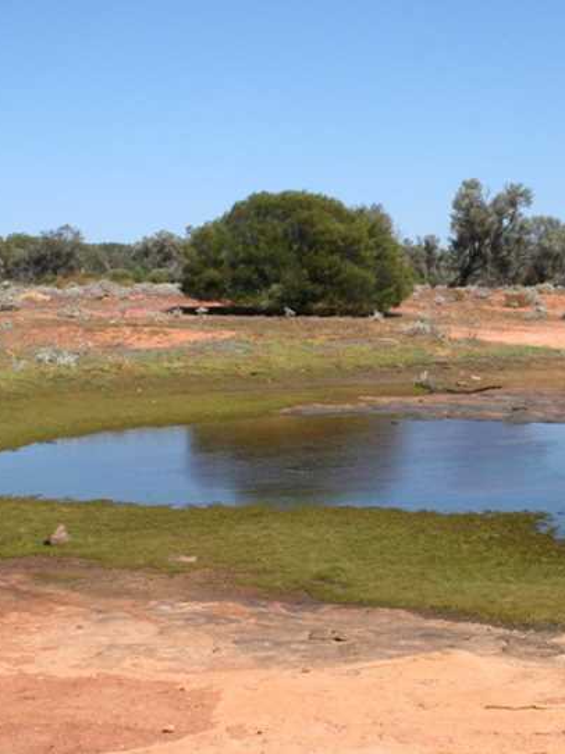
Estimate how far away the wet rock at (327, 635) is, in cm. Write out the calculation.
Edges: (306, 634), (348, 637)
True span ≈ 35.7 cm
Span in the image = √((348 - 306)² + (637 - 634)²) = 42 px
Focal length ≈ 1140 px
Distance from the camera = focal length × true span / span in the image = 1140 × 35.7 / 42 = 969.0 cm
